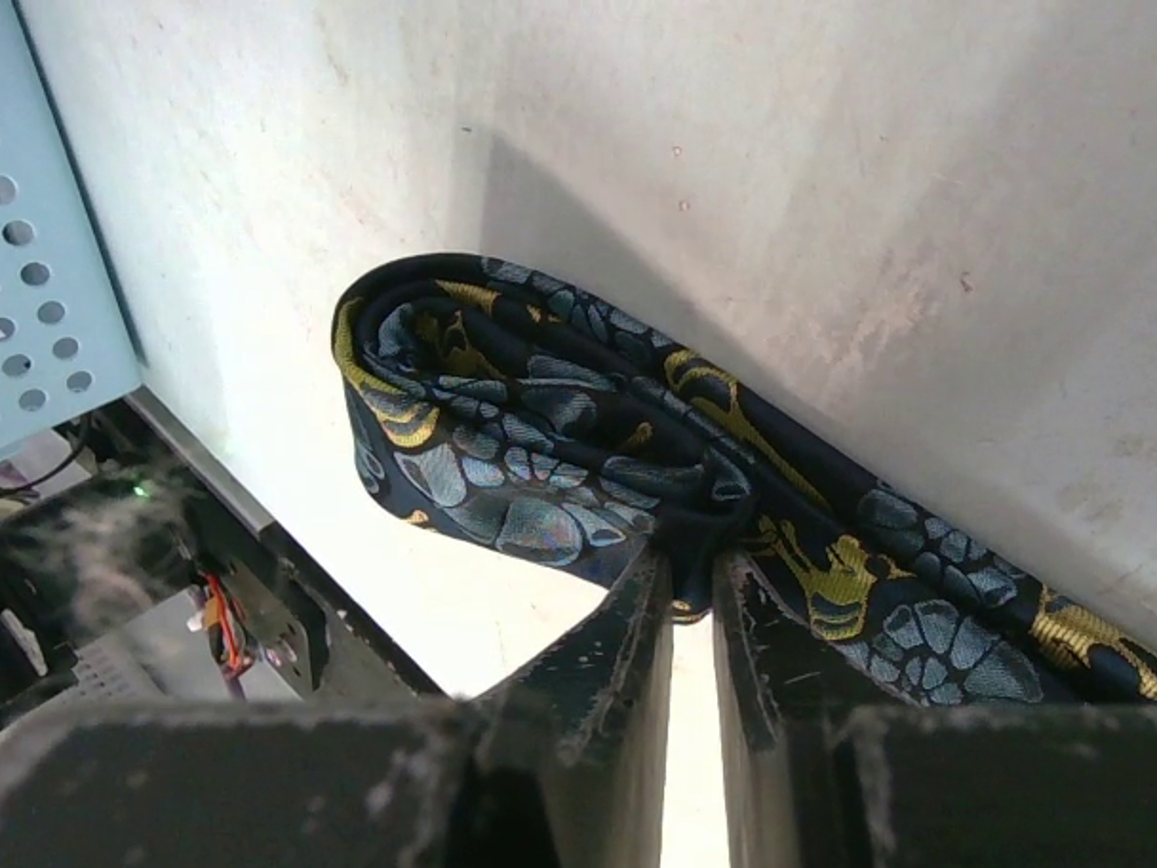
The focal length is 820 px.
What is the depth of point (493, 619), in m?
0.244
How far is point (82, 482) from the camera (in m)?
0.347
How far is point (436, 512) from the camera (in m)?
0.145
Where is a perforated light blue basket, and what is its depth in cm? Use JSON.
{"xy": [23, 360], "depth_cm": 28.3}
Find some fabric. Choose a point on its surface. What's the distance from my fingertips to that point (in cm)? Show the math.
Where the fingertips would meet: at (689, 556), depth ~ 14.9 cm
Fabric: at (566, 442), depth ~ 13.4 cm
Forward = object depth - fingertip depth = 13.4 - 14.9 = -1.5 cm
Right of the fingertips ~ -2.0 cm
Down from the fingertips ~ -2.0 cm
Distance = sqrt(forward**2 + right**2 + down**2) = sqrt((-1.5)**2 + (-2.0)**2 + (-2.0)**2) = 3.2 cm
